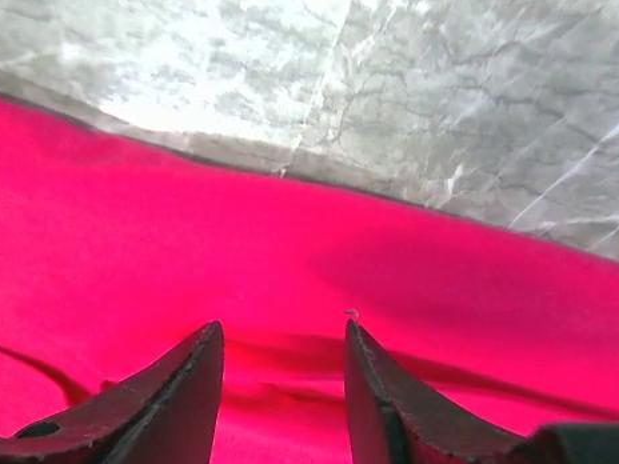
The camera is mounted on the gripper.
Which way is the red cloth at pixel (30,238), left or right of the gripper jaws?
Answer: Left
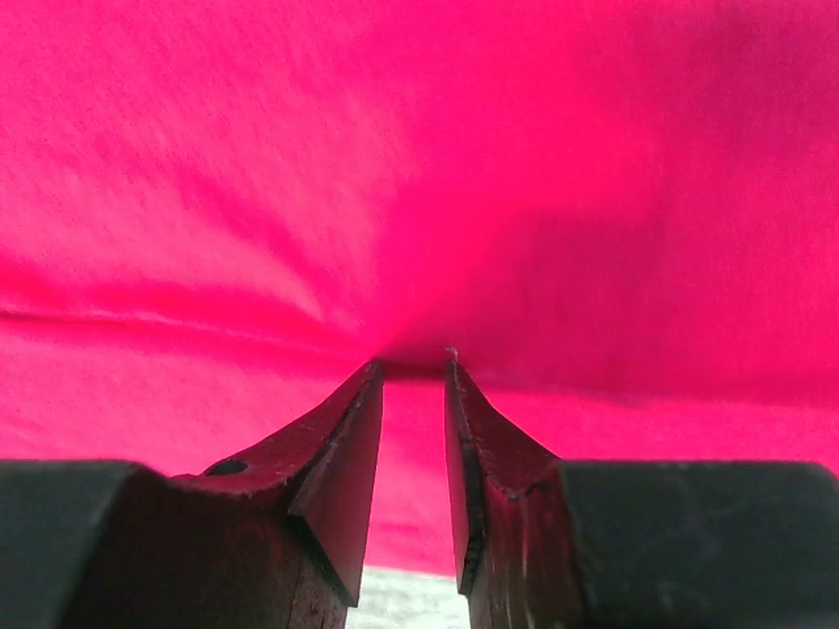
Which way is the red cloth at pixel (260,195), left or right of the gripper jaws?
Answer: Left
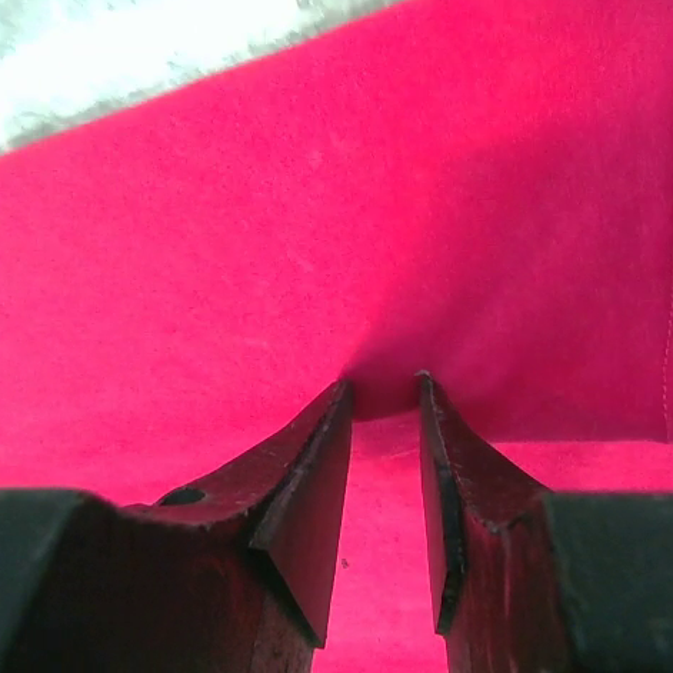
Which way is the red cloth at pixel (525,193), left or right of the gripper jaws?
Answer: Right
